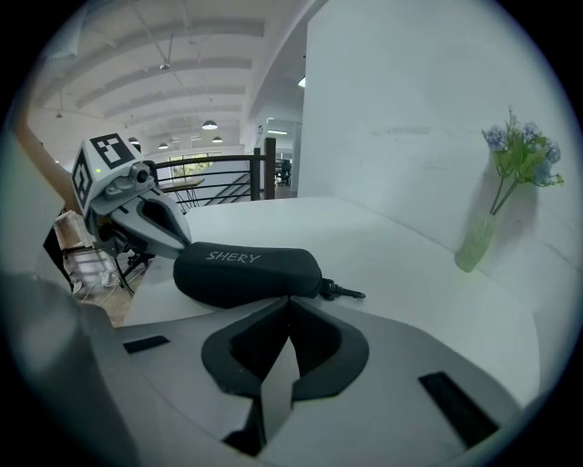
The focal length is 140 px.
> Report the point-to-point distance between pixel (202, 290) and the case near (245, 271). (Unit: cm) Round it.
Somewhere around 5 centimeters.
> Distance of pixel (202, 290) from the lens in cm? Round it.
Roughly 12 centimeters.
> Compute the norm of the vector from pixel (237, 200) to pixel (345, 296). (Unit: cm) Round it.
About 254 centimeters, straight-line.
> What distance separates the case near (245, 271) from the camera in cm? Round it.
Approximately 13 centimeters.
